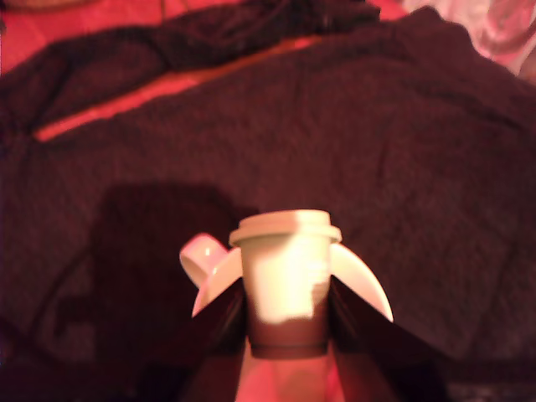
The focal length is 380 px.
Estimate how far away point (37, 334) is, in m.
0.221
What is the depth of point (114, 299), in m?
0.235
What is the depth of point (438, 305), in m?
0.238
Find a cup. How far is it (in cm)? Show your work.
Pixel: (283, 244)
Edges: (284, 211), (289, 358)
Span in the image = √((289 − 284)² + (358 − 211)²) = 147 px
Real span ≈ 4.0 cm
Distance = focal length × real span / span in the image = 380 × 4.0 / 147 = 10.3 cm
